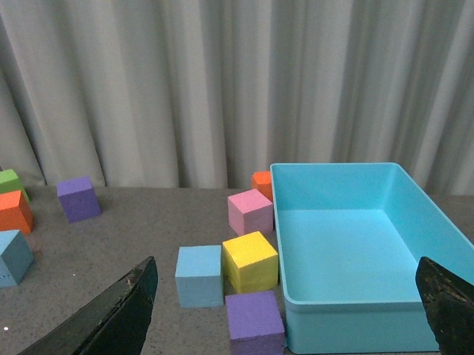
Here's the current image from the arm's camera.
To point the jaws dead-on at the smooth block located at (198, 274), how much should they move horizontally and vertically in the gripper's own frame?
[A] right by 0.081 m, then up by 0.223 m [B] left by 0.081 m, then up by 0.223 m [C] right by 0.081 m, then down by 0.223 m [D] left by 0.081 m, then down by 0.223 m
[D] left by 0.081 m, then down by 0.223 m
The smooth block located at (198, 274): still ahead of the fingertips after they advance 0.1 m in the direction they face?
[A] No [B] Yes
[B] Yes
